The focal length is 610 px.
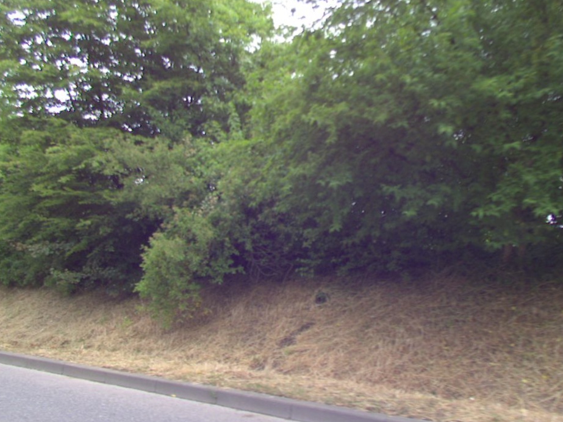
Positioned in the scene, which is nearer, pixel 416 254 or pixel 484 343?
pixel 484 343

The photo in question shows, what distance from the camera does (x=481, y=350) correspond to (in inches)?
266

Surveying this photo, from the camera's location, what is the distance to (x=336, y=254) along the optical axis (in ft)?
32.6

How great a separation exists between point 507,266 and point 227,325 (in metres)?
4.21

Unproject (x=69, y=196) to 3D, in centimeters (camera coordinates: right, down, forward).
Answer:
(-396, -26, 1129)

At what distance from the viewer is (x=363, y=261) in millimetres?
9115

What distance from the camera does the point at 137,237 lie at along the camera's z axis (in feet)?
41.9

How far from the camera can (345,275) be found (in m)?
9.62

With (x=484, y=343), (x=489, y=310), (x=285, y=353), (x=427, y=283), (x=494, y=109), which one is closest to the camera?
(x=494, y=109)

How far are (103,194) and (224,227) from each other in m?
2.96

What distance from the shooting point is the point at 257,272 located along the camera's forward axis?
10778 mm

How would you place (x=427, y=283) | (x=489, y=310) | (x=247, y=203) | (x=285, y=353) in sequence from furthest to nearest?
(x=247, y=203)
(x=427, y=283)
(x=285, y=353)
(x=489, y=310)

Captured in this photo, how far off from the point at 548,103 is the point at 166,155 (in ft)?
18.8

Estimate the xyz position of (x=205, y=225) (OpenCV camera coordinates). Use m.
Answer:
(-1.10, 0.20, 8.76)

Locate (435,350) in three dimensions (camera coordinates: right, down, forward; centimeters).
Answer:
(180, 158, 705)

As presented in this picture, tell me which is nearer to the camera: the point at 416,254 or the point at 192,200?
the point at 416,254

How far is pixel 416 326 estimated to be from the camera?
301 inches

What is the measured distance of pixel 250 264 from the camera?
37.4 feet

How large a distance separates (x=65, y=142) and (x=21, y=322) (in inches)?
157

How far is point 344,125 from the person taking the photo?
6.72 meters

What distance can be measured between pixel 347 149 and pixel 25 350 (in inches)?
278

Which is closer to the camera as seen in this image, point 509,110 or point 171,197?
point 509,110

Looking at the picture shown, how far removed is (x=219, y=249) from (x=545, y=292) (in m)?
4.93
